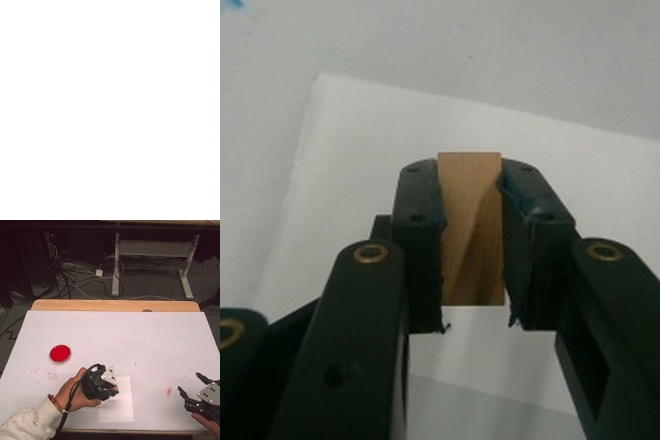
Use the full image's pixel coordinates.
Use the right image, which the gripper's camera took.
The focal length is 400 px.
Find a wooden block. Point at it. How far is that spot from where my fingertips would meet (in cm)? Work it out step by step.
Where the fingertips would meet: pixel (463, 203), depth: about 10.8 cm
Wooden block: pixel (473, 224), depth: about 10.4 cm
Ahead = object depth - fingertip depth = 10.4 - 10.8 = -0.4 cm
Right of the fingertips: about 0.3 cm
Down from the fingertips: about 0.6 cm
Total distance = sqrt(ahead^2 + right^2 + down^2) = sqrt((-0.4)^2 + 0.3^2 + 0.6^2) = 0.8 cm
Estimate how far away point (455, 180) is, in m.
0.10
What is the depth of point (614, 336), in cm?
6.0
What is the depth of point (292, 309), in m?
0.14
